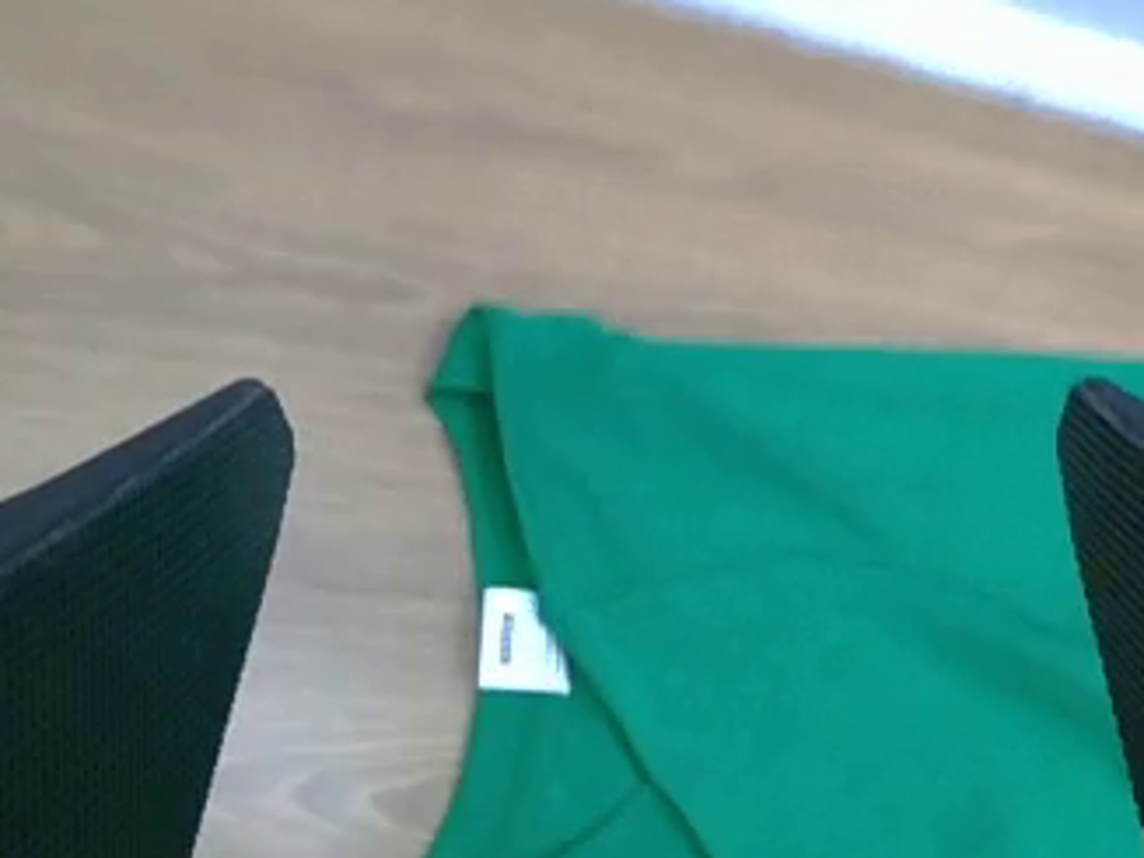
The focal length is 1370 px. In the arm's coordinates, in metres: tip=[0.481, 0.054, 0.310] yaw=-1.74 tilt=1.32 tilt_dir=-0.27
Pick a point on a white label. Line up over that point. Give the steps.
White label: pixel (523, 660)
Spot straight below the gripper: (358, 683)
Gap right in the image ≈ 0.049 m
Gap up in the image ≈ 0.008 m
Image right, in the arm's axes = (cos(yaw), sin(yaw)) = (cos(-1.74), sin(-1.74)) = (-0.168, -0.986)
Image up, in the arm's axes = (-sin(yaw), cos(yaw)) = (0.986, -0.168)
Move = gap right × image right + gap up × image up = 0.049 × (-0.168, -0.986) + 0.008 × (0.986, -0.168) = (0.000, -0.050) m
Goal = tip + move = (0.481, 0.054) + (0.000, -0.050) = (0.481, 0.004) m
Length of the move = √(0.000² + (-0.050)²) = 0.050 m
Lined up already (within 0.02 m)? 0.050 ≥ 0.02, so no
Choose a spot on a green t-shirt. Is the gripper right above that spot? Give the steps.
Green t-shirt: pixel (820, 810)
Spot straight below the gripper: (358, 683)
Gap right in the image ≈ 0.150 m
Gap up in the image ≈ -0.036 m
Image right, in the arm's axes = (cos(yaw), sin(yaw)) = (cos(-1.74), sin(-1.74)) = (-0.168, -0.986)
Image up, in the arm's axes = (-sin(yaw), cos(yaw)) = (0.986, -0.168)
Move = gap right × image right + gap up × image up = 0.150 × (-0.168, -0.986) + (-0.036) × (0.986, -0.168) = (-0.061, -0.142) m
Goal = tip + move = (0.481, 0.054) + (-0.061, -0.142) = (0.420, -0.088) m
Length of the move = √((-0.061)² + (-0.142)²) = 0.155 m
Lined up (within 0.02 m)? 0.155 ≥ 0.02, so no
